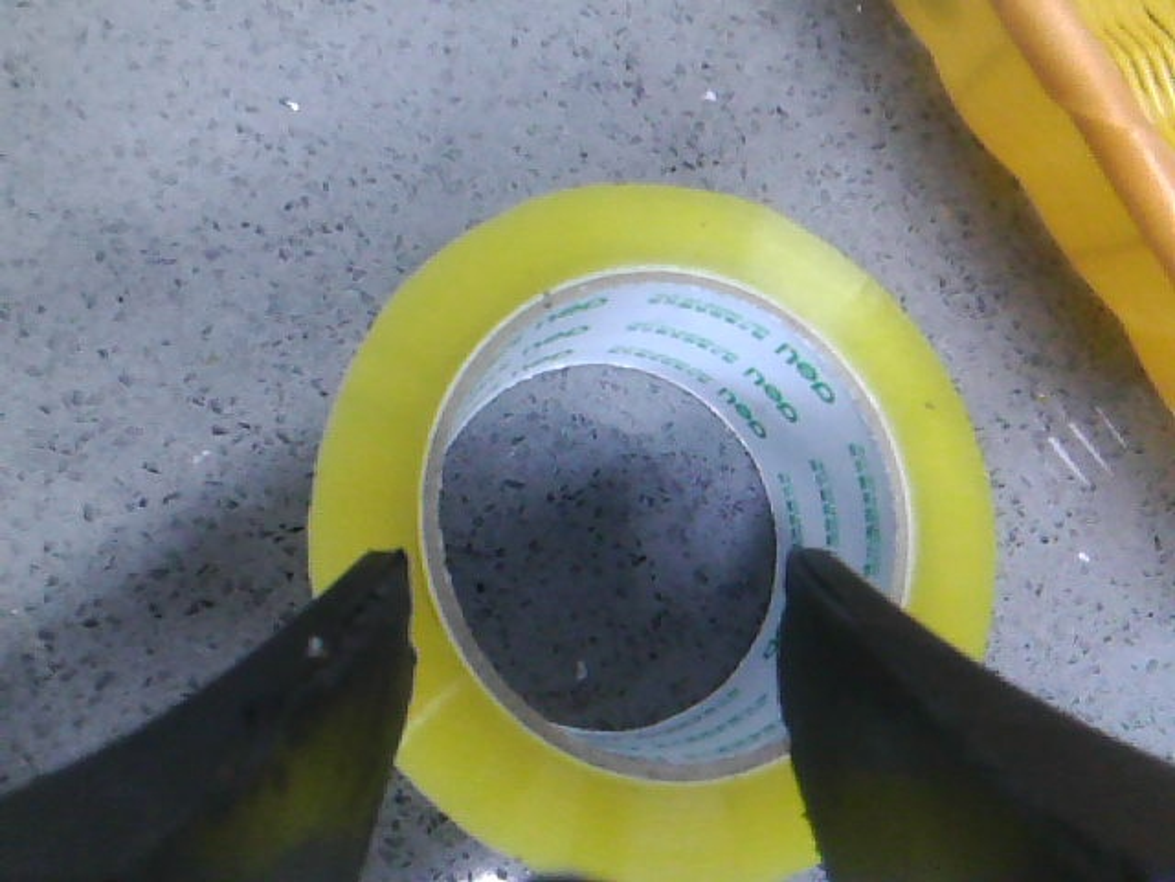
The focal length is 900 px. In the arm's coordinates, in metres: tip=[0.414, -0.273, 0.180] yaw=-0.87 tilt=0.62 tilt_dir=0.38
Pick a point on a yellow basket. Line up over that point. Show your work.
Yellow basket: pixel (1062, 83)
Where the gripper would land: (506, 645)
Offset right in the image ≈ 0.092 m
Offset up in the image ≈ 0.106 m
Image right, in the arm's axes = (cos(yaw), sin(yaw)) = (cos(-0.87), sin(-0.87)) = (0.645, -0.764)
Image up, in the arm's axes = (-sin(yaw), cos(yaw)) = (0.764, 0.645)
Move = offset right × image right + offset up × image up = 0.092 × (0.645, -0.764) + 0.106 × (0.764, 0.645) = (0.140, -0.002) m
Goal = tip + move = (0.414, -0.273) + (0.140, -0.002) = (0.554, -0.275) m
Distance to move = √(0.140² + (-0.002)²) = 0.140 m
Lined up to begin with (within 0.02 m)? 0.140 ≥ 0.02, so no
